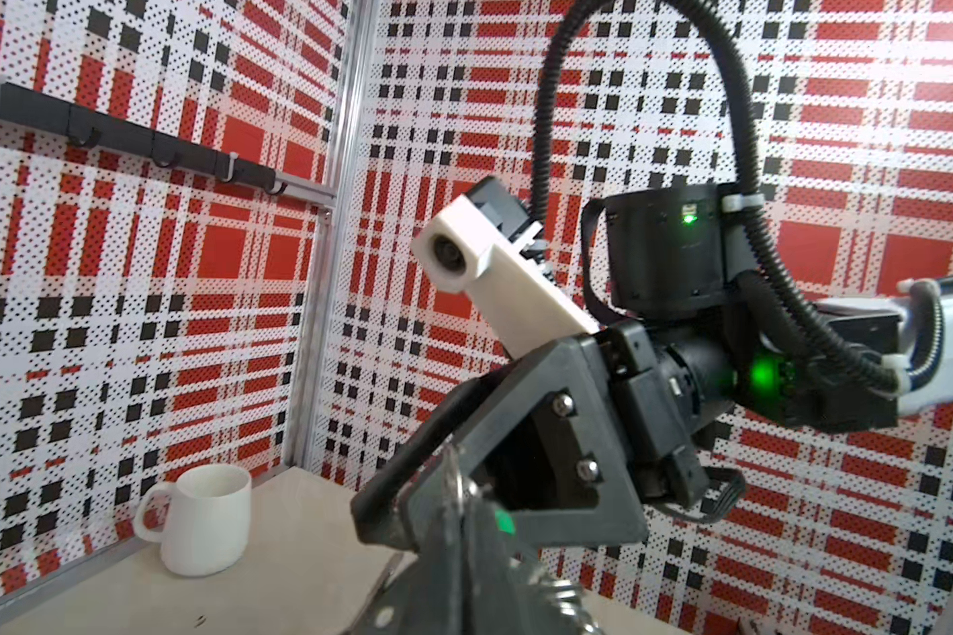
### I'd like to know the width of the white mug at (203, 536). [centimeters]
~14.6 centimeters

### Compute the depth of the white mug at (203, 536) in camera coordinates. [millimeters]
~514 millimeters

